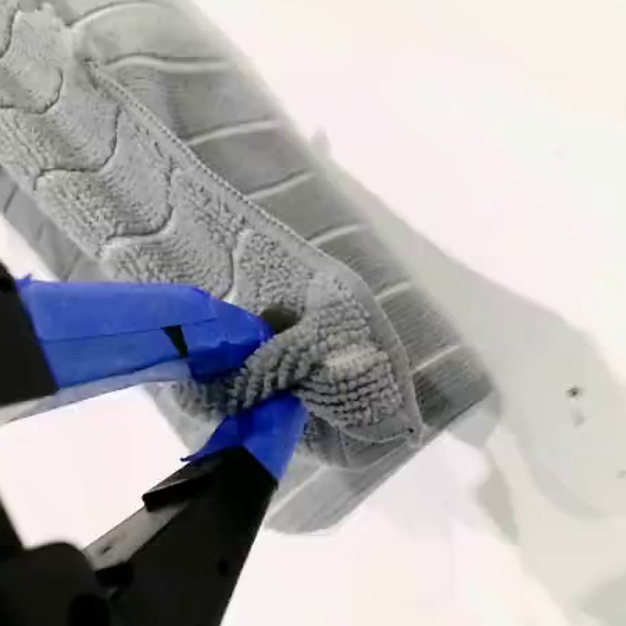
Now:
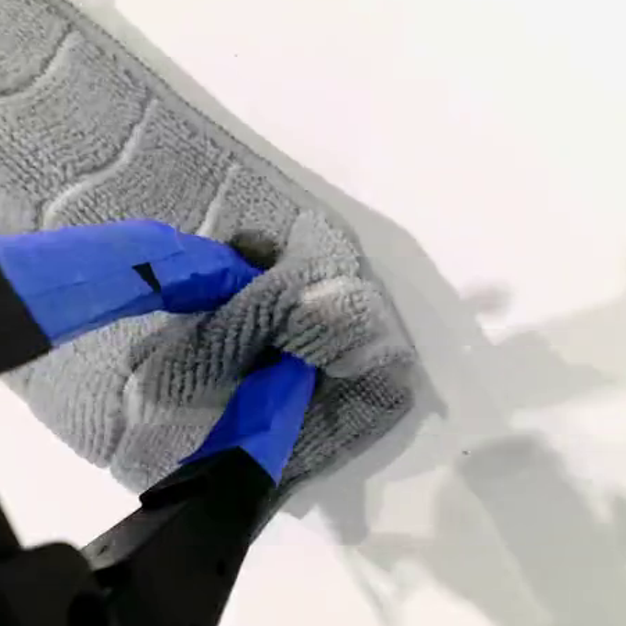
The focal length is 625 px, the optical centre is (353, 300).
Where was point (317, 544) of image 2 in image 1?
[327, 563]
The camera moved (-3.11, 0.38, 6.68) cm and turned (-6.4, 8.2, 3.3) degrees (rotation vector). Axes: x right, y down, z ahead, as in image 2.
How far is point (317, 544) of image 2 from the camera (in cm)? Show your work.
Same point in image 1: (327, 563)
Lens distortion: small
With the camera's turn undone = (327, 563) rotated by (6.4, -8.2, -3.3) degrees = (252, 491)
Parallax in x = 252 − 317 = -65 px
Pixels from centre = 252 − 353 = -101 px
Depth = (focal length × move right − pixels from centre × move ahead) ÷ parallax = (625 × (-3.11) − (-101) × 6.68) ÷ (-65) = (-1943.75 − (-674.68)) ÷ (-65) = -1269.07 ÷ (-65) = 19.5 cm
